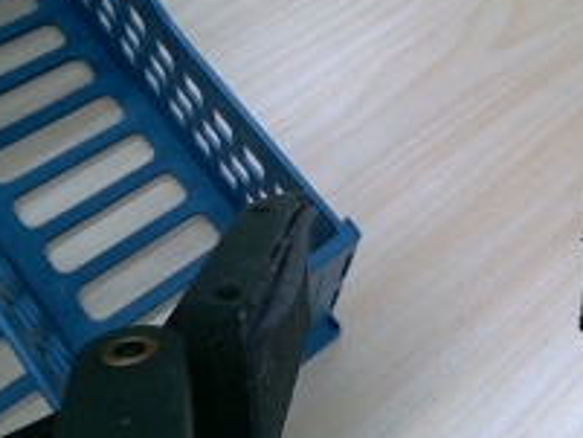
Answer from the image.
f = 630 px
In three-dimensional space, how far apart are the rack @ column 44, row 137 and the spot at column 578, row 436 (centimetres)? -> 26 cm.
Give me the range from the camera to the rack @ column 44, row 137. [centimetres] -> 29 cm.
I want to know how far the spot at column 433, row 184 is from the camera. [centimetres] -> 28 cm.
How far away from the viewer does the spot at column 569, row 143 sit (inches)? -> 12 in.
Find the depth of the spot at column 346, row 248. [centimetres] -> 17 cm.
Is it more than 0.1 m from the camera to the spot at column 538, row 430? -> Yes.
